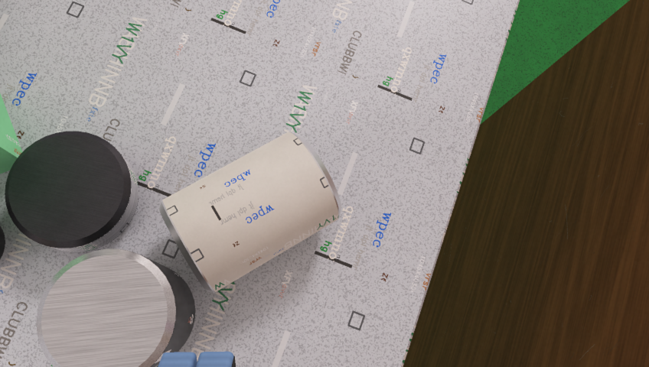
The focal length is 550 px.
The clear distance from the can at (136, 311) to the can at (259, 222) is 11 mm.
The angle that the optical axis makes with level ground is 76°.
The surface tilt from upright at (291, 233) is 34°.
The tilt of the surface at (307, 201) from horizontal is 30°.
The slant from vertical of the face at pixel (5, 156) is 0°.
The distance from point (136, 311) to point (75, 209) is 119 mm.
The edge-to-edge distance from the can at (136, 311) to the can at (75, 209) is 22 mm.
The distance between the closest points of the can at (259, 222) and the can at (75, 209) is 25 mm.
